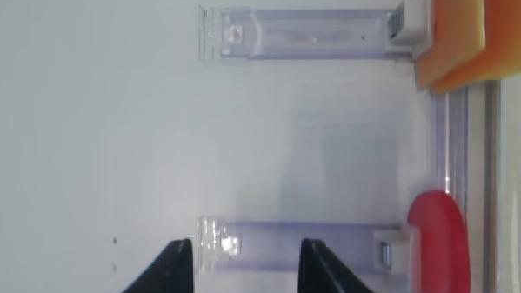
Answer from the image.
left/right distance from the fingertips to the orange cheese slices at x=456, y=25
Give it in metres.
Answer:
0.118 metres to the right or so.
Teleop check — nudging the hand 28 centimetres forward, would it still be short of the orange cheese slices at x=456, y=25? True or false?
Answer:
false
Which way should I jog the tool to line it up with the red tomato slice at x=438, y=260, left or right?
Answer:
Right, judging by the image.
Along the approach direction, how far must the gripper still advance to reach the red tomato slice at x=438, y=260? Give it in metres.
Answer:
Approx. 0.103 metres.
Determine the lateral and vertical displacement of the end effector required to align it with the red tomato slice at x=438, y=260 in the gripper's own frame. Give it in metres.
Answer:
Move the gripper 0.111 metres to the right and 0.073 metres down.
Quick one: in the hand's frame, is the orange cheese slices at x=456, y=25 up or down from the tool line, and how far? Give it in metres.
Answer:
It's 0.052 metres up.
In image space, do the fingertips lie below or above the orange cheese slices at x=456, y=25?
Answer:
In the frame, the fingertips are below the orange cheese slices at x=456, y=25.
